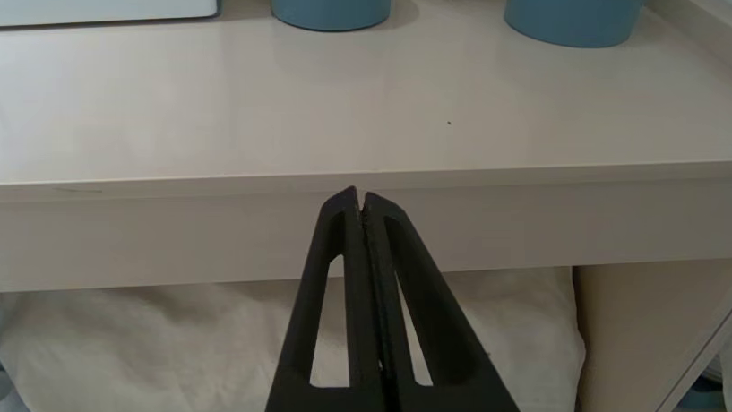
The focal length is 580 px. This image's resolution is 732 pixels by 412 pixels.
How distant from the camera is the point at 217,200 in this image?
36.4cm

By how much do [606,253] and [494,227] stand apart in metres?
0.102

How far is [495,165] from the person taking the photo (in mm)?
387

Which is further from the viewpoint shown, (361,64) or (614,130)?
(361,64)

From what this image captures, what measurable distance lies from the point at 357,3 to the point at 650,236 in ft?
1.019

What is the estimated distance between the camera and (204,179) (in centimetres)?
35.4

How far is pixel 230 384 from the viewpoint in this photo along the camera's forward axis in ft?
2.131

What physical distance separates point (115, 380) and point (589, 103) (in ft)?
1.829

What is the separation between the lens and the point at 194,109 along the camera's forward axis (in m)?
0.416

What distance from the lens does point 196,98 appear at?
42.7 cm

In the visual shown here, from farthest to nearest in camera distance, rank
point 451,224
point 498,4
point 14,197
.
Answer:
point 498,4 → point 451,224 → point 14,197

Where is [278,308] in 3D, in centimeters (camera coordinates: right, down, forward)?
(-9.8, 11.2, 62.8)

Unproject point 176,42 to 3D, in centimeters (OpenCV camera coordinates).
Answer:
(-16.8, -14.4, 50.5)

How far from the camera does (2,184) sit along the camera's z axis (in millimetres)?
334

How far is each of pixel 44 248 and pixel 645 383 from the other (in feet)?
1.987

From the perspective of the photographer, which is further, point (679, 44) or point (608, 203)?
point (679, 44)

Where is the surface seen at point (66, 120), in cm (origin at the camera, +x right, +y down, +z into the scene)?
(-21.1, -6.1, 39.4)

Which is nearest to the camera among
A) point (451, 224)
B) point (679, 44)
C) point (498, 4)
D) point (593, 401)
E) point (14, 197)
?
point (14, 197)

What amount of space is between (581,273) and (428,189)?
0.450 metres

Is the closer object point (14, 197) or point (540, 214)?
point (14, 197)

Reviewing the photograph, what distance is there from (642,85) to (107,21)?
465mm

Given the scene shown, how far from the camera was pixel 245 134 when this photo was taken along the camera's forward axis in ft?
1.293

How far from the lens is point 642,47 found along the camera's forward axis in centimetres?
55.0
